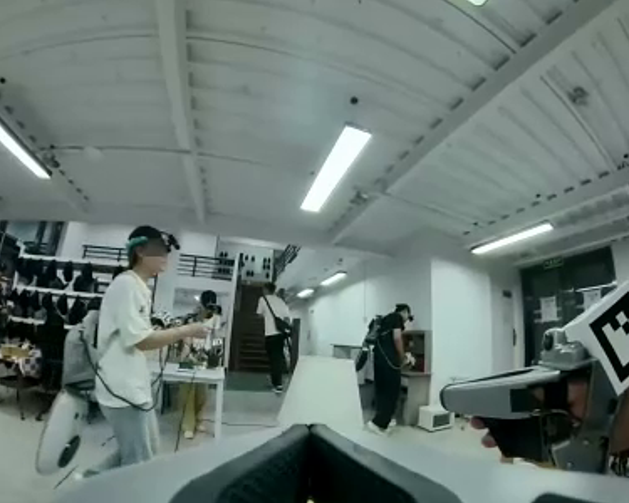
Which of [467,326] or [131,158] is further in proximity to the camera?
[467,326]

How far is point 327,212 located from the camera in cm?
384.6

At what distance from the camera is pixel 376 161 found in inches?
106.91

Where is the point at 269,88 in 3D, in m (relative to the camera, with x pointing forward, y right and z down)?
(1.914, -0.346, -1.319)

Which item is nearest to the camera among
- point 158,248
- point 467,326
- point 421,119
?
point 158,248

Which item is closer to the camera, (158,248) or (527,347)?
(158,248)

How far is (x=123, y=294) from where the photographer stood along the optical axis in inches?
38.84

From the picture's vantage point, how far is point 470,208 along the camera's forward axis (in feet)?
11.06

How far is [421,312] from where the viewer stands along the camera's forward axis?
3.72 metres

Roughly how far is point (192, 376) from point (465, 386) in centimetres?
219.3

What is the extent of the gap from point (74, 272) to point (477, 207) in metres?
5.56

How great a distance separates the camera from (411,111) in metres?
2.04

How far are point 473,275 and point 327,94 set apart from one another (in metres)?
3.78

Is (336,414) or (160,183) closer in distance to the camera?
(336,414)

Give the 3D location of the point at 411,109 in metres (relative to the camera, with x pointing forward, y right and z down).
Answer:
(2.022, 0.809, -1.219)

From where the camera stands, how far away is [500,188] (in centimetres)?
281.7

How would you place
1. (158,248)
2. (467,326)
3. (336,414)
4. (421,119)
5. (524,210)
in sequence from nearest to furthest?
1. (336,414)
2. (158,248)
3. (421,119)
4. (524,210)
5. (467,326)

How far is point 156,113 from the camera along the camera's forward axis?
2.06m

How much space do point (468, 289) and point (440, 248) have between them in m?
0.87

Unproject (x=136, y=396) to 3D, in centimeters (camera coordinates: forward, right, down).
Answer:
(90.4, -83.8, 64.4)

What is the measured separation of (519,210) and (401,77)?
9.071 feet

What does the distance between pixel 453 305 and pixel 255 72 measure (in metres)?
3.95

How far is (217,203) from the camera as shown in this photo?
12.078ft
